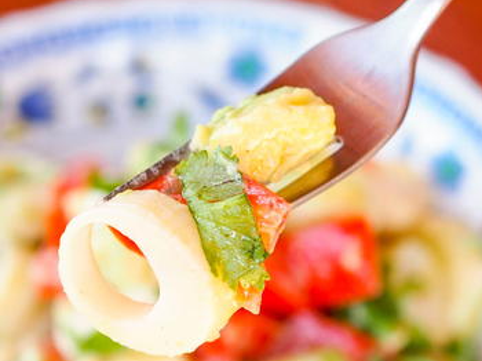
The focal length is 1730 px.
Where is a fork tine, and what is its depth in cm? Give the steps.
Location: (153, 171)
Endpoints: (106, 200), (190, 148)
Span in pixels = √((190 - 106)² + (200 - 148)²) = 99 px
Actual span ≈ 1.5 cm
Depth = focal length · actual span / span in pixels = 1730 · 1.5 / 99 = 26.2 cm
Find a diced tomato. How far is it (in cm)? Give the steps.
Location: (324, 266)
Endpoints: (265, 292), (376, 244)
Span in pixels = √((376 - 265)² + (292 - 244)²) = 121 px
Actual span ≈ 2.5 cm
Depth = focal length · actual span / span in pixels = 1730 · 2.5 / 121 = 35.7 cm
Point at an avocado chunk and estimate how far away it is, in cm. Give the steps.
Location: (271, 131)
Endpoints: (192, 145), (333, 121)
Span in pixels = √((333 - 192)² + (145 - 121)²) = 143 px
Actual span ≈ 2.2 cm
Depth = focal length · actual span / span in pixels = 1730 · 2.2 / 143 = 26.6 cm
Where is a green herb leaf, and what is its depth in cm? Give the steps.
Location: (223, 217)
Endpoints: (200, 150), (251, 287)
Span in pixels = √((251 - 200)² + (287 - 150)²) = 146 px
Actual span ≈ 2.1 cm
Depth = focal length · actual span / span in pixels = 1730 · 2.1 / 146 = 24.9 cm
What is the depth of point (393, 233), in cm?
38.2
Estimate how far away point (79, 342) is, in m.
0.350
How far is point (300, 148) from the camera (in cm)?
26.9
